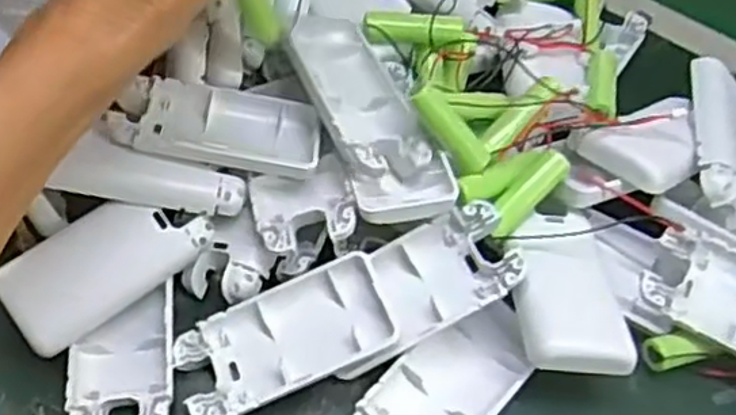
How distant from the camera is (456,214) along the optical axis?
0.387 meters

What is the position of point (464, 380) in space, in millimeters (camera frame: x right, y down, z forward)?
(42, 76, 387)

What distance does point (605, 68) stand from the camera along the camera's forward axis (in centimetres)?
44.6

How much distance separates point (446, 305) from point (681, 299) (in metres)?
0.105

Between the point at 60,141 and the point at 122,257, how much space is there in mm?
114

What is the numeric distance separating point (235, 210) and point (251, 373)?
72 millimetres

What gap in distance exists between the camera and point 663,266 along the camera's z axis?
0.416m

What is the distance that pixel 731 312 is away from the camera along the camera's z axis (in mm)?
393

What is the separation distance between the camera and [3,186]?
0.853 ft

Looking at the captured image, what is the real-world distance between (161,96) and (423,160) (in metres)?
0.125

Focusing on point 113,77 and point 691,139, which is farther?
point 691,139

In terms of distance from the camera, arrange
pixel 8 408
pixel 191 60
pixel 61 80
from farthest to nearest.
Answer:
pixel 191 60 > pixel 8 408 > pixel 61 80

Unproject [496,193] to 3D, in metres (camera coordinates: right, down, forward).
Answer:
(0.058, -0.007, 0.396)

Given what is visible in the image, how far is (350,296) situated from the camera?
1.244 feet

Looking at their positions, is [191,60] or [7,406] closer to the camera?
[7,406]

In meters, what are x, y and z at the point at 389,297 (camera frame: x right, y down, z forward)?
(0.009, 0.041, 0.393)

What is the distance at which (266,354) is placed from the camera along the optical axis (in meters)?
0.379

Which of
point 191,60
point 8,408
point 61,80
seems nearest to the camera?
point 61,80

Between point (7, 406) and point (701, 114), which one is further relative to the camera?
point (701, 114)

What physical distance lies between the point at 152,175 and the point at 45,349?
8.7 cm

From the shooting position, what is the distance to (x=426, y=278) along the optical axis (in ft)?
1.284

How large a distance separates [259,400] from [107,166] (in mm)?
121

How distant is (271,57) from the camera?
0.421 metres
